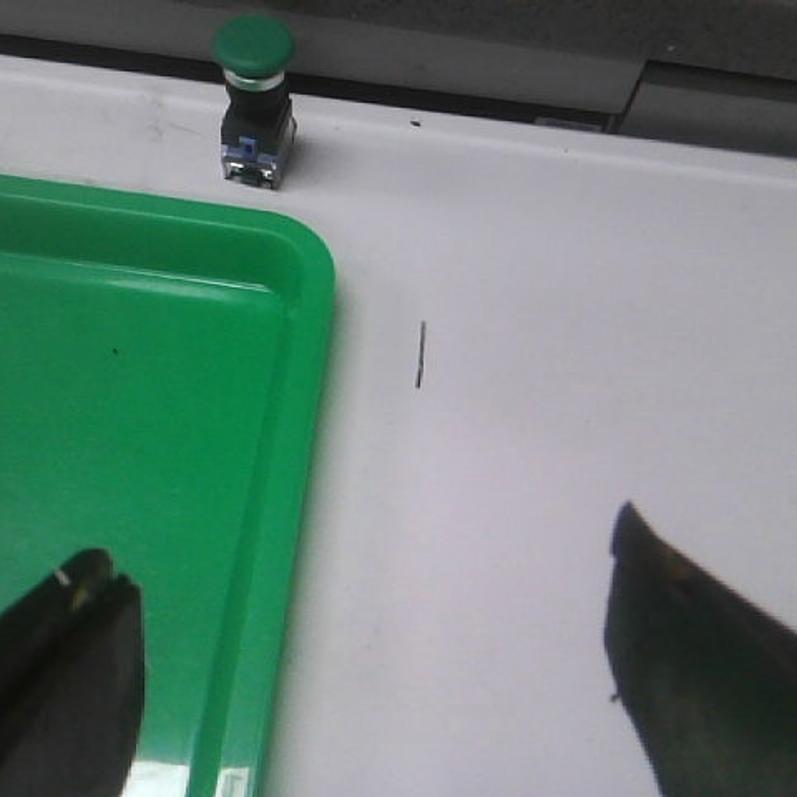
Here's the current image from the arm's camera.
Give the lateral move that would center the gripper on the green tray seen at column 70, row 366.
My estimate is 129 mm left.
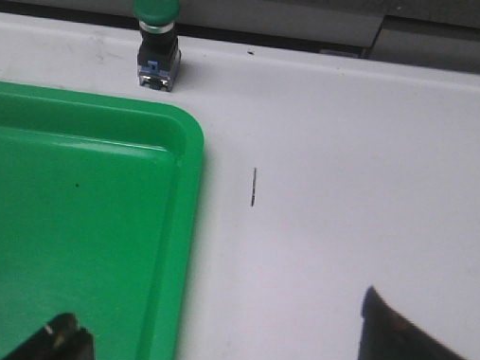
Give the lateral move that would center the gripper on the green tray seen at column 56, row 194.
My estimate is 126 mm left.
